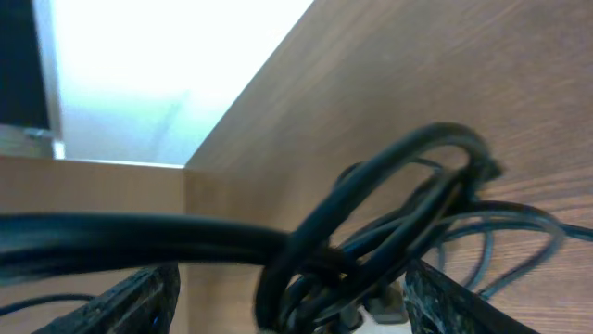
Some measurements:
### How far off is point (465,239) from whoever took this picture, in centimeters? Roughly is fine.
28 cm.

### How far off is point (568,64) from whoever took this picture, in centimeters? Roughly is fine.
23 cm.

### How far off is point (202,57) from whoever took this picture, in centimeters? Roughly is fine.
61 cm.

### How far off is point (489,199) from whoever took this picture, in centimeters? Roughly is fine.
27 cm.

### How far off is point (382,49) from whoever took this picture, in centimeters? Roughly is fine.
38 cm.

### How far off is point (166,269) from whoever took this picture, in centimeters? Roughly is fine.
8 cm.

